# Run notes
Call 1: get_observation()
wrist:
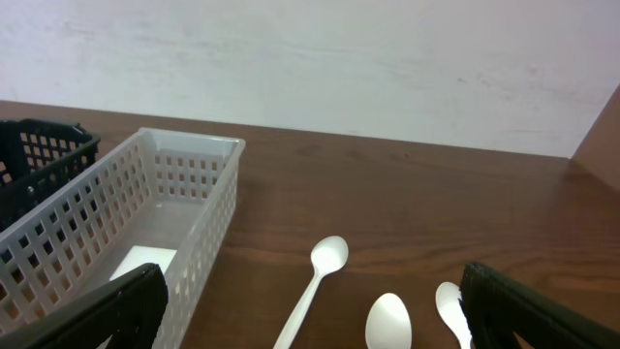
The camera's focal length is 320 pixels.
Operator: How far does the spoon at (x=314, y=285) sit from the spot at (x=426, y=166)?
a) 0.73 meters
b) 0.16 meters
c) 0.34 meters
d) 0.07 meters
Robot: c
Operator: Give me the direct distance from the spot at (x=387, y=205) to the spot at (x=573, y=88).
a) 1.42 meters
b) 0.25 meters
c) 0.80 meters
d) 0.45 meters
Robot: d
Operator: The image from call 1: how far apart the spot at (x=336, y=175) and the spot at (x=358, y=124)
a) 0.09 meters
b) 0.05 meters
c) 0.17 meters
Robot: c
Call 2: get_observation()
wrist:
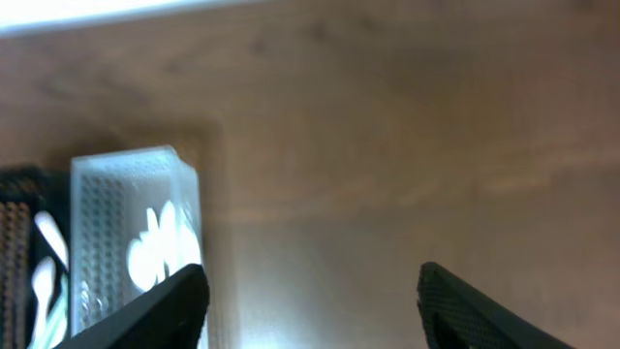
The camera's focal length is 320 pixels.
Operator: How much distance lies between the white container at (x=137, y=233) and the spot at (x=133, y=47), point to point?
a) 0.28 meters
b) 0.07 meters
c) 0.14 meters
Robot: a
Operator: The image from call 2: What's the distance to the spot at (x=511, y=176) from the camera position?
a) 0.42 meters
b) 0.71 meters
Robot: a
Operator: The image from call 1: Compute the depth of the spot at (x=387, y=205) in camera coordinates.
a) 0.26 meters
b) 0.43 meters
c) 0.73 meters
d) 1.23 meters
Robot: b
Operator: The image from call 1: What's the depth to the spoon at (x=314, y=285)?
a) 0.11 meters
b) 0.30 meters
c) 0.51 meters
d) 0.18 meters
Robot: b
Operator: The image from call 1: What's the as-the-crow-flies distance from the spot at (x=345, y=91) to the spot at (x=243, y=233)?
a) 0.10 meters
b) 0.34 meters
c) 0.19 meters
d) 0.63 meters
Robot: b
